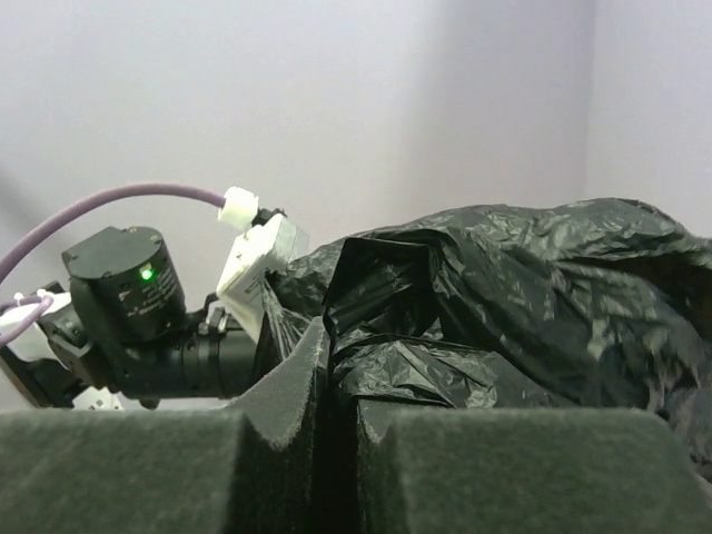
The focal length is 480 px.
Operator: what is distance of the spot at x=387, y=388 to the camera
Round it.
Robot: 9 centimeters.
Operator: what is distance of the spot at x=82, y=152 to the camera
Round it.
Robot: 68 centimeters.
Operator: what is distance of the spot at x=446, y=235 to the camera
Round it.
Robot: 13 centimeters.
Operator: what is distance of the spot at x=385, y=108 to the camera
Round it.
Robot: 74 centimeters.
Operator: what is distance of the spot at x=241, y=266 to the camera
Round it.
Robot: 26 centimeters.
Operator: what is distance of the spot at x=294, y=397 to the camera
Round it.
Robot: 8 centimeters.
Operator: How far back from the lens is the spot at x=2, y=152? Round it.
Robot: 66 centimeters.
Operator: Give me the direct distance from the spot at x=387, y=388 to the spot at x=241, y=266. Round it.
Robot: 18 centimeters.
